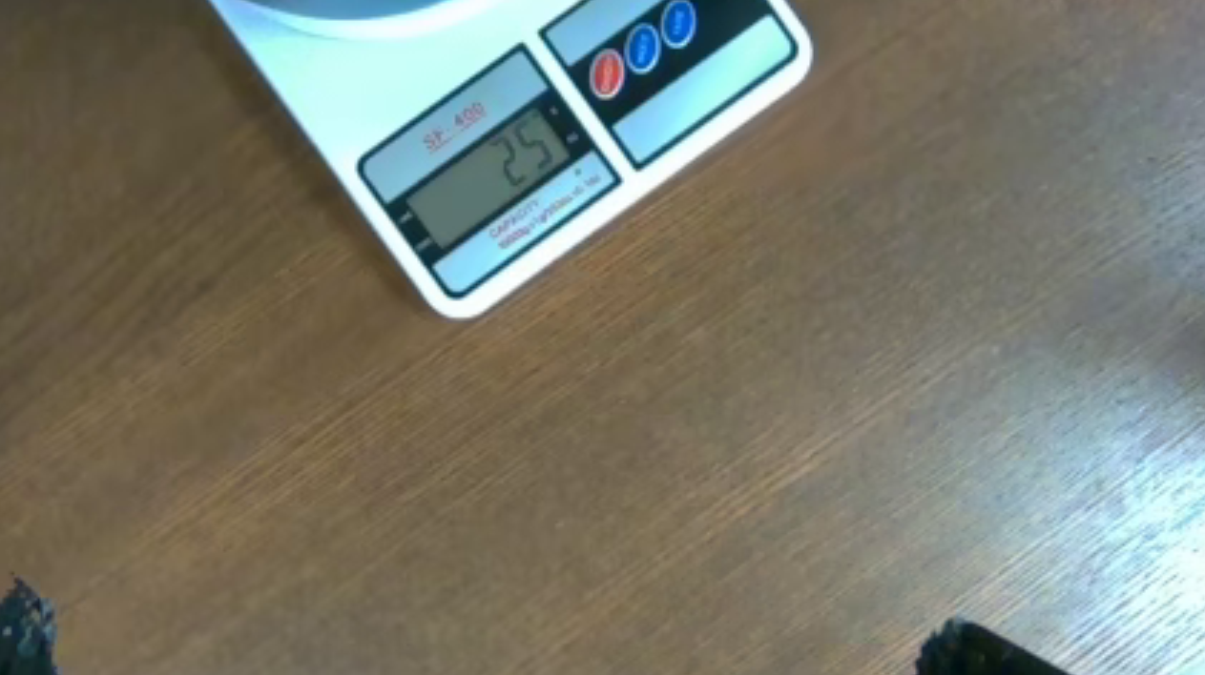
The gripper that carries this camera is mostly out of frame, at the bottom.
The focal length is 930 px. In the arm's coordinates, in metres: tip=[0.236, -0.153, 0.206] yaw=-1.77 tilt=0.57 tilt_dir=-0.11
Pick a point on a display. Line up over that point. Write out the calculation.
Display: at (508, 164)
Where the gripper would land: (530, 514)
Error right in the image ≈ -0.008 m
Error up in the image ≈ 0.114 m
Image right, in the arm's axes = (cos(yaw), sin(yaw)) = (cos(-1.77), sin(-1.77)) = (-0.198, -0.980)
Image up, in the arm's axes = (-sin(yaw), cos(yaw)) = (0.980, -0.198)
Move = error right × image right + error up × image up = -0.008 × (-0.198, -0.980) + 0.114 × (0.980, -0.198) = (0.113, -0.015) m
New position = tip + move = (0.236, -0.153) + (0.113, -0.015) = (0.349, -0.168) m
Distance to move = √(0.113² + (-0.015)²) = 0.114 m
Lined up before moving (within 0.02 m)? 0.114 ≥ 0.02, so no
